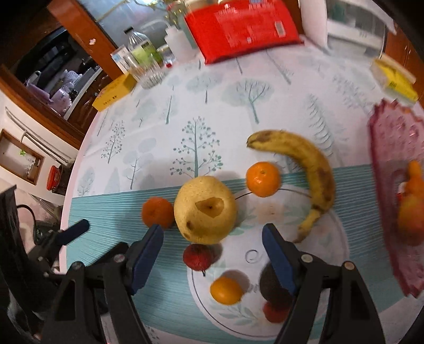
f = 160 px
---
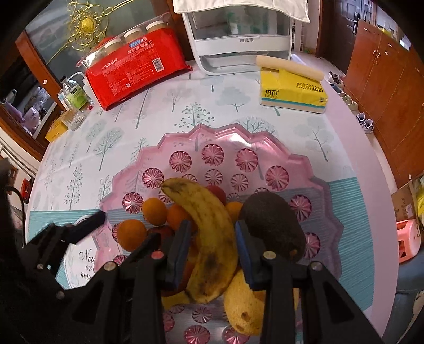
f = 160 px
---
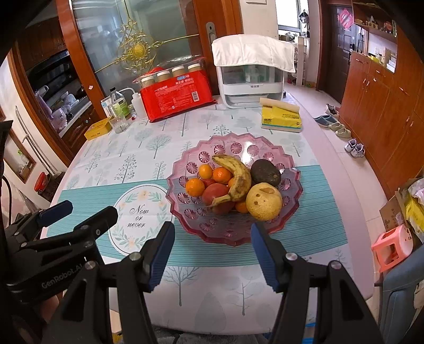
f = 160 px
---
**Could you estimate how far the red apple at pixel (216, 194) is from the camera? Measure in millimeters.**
309 mm.

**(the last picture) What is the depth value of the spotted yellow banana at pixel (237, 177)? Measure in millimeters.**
308 mm.

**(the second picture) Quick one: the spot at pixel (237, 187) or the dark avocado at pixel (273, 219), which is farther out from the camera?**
The spot at pixel (237, 187).

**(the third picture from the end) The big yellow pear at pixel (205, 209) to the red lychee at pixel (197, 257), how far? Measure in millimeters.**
55 mm.

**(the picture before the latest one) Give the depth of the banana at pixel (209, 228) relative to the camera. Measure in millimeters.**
137 mm.

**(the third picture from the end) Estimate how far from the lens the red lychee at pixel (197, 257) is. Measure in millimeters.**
160 mm.

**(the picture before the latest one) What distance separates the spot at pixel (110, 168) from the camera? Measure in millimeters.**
290 mm.

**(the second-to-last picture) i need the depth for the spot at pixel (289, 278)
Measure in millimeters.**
59 mm.

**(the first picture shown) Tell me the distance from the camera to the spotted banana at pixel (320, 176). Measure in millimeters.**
150 mm.

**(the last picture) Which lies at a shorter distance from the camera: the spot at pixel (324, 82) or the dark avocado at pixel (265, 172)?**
The dark avocado at pixel (265, 172).

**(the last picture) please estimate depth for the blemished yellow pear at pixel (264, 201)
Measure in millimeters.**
254 mm.

